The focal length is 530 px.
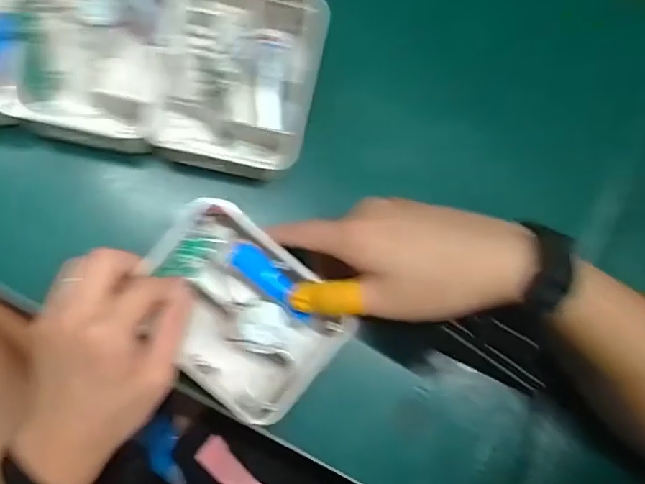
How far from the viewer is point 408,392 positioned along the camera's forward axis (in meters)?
0.417

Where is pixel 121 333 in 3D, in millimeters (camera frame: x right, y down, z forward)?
(-117, 53, 292)

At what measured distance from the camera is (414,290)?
12.55 inches

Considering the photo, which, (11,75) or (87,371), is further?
(11,75)

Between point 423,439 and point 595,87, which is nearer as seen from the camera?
point 423,439

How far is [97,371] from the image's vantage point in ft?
0.929

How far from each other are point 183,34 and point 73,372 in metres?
0.241

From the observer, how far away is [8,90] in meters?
0.334

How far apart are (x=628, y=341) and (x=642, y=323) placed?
0.67 inches

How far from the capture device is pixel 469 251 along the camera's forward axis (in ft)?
1.019

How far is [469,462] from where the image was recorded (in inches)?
16.64

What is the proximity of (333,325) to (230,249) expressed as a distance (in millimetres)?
85

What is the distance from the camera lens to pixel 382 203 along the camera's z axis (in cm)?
33.5

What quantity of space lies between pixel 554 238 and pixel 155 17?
0.286 metres

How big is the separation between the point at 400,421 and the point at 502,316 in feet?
0.462

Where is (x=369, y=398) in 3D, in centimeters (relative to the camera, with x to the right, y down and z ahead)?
(3.2, 11.9, 40.9)

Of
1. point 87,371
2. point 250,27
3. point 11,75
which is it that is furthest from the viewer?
point 250,27

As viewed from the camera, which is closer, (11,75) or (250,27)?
(11,75)

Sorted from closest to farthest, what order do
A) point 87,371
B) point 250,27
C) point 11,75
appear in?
point 87,371 < point 11,75 < point 250,27

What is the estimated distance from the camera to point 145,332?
0.307 meters

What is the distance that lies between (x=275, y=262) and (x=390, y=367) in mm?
131

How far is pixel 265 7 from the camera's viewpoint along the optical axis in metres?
0.383

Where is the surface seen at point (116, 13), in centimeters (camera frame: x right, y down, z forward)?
(-14.1, -15.4, 35.3)
